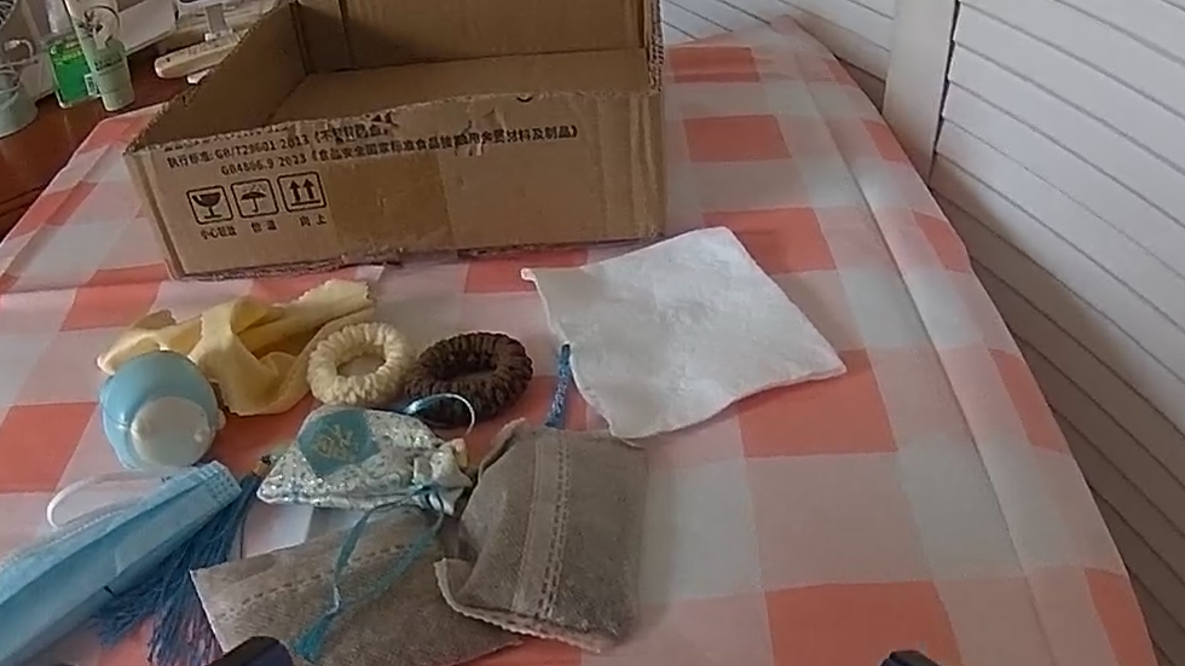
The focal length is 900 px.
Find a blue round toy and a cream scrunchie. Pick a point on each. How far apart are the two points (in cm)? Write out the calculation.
Blue round toy: at (157, 403), depth ≈ 30.4 cm
Cream scrunchie: at (331, 386), depth ≈ 33.7 cm
Offset in the image plane ≈ 5.9 cm
Depth offset = 33.7 − 30.4 = 3.3 cm
Distance = √(offset in the image plane² + depth offset²) = √(5.9² + 3.3²) = 6.8 cm
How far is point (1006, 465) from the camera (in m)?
0.30
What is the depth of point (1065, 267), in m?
0.44
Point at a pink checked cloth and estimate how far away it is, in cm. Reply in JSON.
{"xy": [909, 501], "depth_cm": 29.2}
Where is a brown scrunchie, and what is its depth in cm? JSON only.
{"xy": [486, 370], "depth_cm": 36.0}
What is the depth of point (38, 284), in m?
0.44
